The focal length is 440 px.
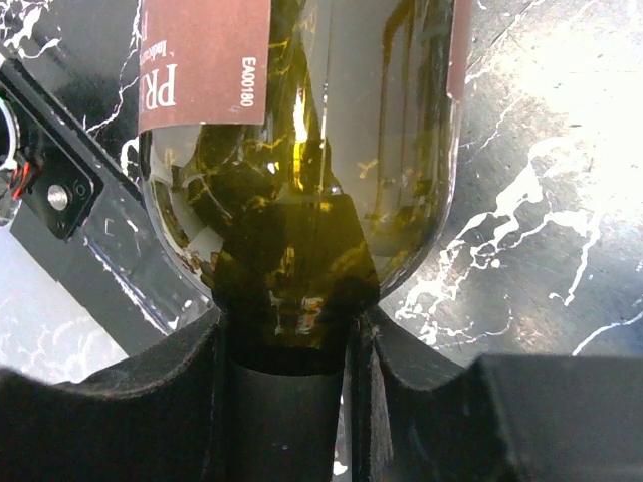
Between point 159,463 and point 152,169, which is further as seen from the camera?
point 152,169

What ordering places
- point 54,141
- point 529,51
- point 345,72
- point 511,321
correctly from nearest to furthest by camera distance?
point 345,72 < point 529,51 < point 511,321 < point 54,141

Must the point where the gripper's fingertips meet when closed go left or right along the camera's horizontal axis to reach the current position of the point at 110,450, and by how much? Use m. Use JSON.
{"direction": "left", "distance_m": 0.017}

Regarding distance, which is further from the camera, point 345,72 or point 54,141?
point 54,141

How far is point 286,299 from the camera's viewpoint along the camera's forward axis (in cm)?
10.2

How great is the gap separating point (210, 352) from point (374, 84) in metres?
0.065

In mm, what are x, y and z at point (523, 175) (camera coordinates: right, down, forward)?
(108, -35, 232)

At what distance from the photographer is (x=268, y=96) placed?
8.8cm

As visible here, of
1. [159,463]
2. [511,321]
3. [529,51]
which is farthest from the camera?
[511,321]

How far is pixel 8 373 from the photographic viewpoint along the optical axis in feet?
0.118

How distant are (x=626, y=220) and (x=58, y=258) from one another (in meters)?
0.412

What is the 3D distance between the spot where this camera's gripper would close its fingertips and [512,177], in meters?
0.150

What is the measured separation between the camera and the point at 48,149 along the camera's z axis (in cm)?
33.7

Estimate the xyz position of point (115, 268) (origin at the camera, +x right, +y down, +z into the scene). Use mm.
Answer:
(-168, 23, 352)

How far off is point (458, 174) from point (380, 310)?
15.0 centimetres

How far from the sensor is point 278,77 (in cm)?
8.7

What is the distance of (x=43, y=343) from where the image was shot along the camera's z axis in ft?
1.342

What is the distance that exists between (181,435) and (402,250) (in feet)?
0.205

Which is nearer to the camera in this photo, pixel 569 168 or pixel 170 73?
pixel 170 73

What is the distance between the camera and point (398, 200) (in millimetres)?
98

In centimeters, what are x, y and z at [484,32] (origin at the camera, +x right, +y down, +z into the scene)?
(8.3, -10.6, 22.2)

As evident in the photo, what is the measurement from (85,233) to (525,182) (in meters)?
0.327

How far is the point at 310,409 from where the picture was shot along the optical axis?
110 millimetres

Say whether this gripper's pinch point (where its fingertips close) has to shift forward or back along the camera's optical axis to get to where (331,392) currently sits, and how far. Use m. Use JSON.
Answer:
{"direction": "back", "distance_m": 0.034}

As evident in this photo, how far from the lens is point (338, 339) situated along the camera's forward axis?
114 millimetres

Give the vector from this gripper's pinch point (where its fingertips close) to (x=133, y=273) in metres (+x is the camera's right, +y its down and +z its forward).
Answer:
(-0.143, 0.007, 0.198)

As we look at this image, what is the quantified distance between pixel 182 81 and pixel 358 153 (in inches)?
1.56
